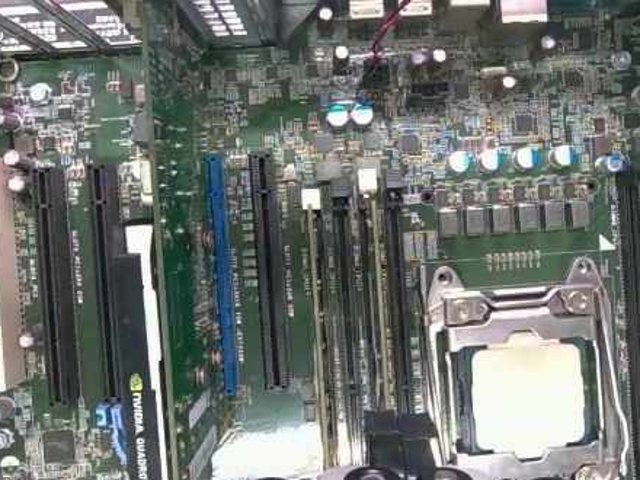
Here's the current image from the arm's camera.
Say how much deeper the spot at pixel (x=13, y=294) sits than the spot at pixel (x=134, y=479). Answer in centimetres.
6.4 centimetres

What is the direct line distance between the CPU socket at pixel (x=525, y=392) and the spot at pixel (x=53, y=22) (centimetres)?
21.6 centimetres

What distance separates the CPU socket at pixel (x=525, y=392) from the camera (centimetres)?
21.9 centimetres

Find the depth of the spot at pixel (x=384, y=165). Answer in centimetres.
22.4 centimetres

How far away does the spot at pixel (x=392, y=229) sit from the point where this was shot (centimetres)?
22.3 centimetres

